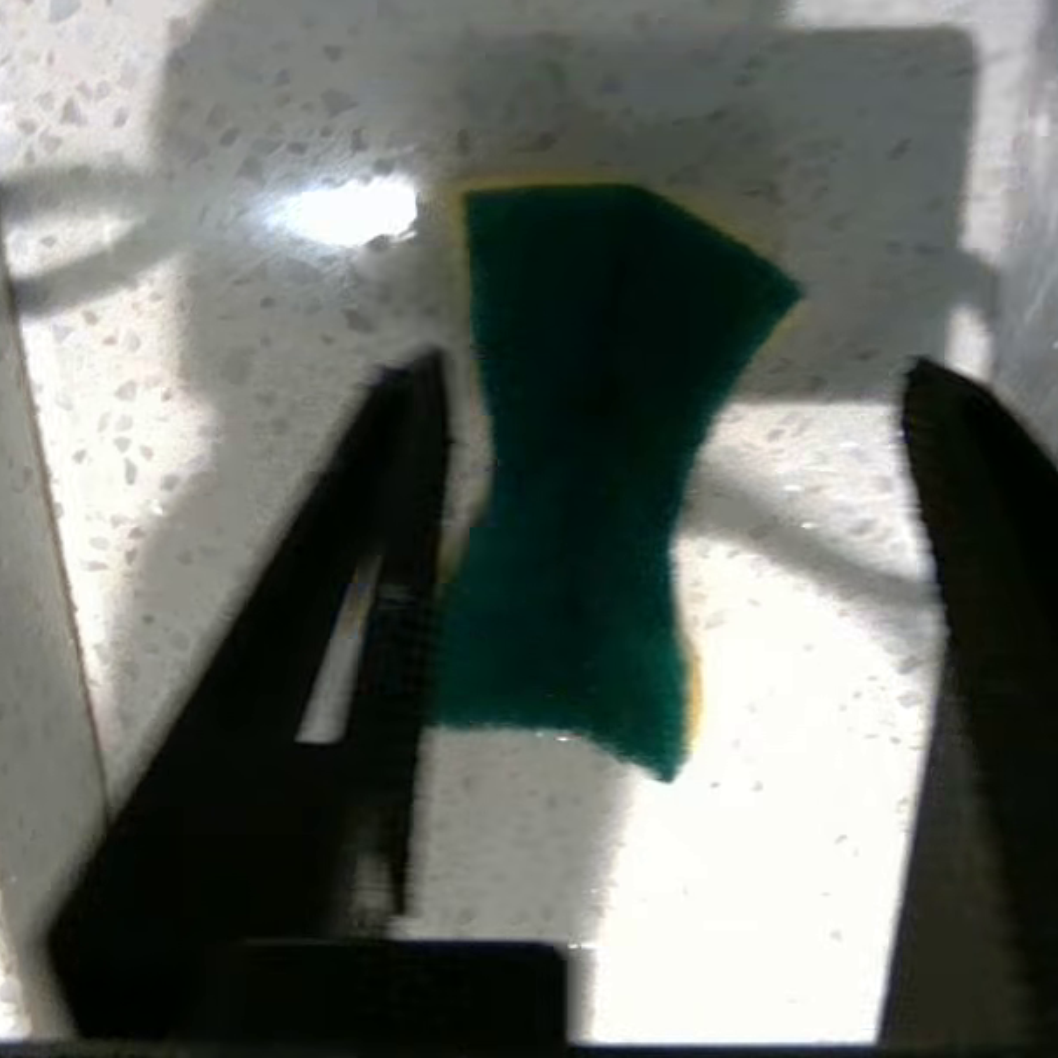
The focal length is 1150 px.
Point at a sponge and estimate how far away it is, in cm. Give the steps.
Pixel: (631, 304)
Opposite edges: (514, 725), (645, 191)
Span in pixels = √((645 - 514)² + (725 - 191)²) = 550 px
True span ≈ 8.6 cm
Depth = focal length × true span / span in pixels = 1150 × 8.6 / 550 = 18.0 cm
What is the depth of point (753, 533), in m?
0.19
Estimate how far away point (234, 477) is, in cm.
19.8
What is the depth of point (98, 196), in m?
0.18
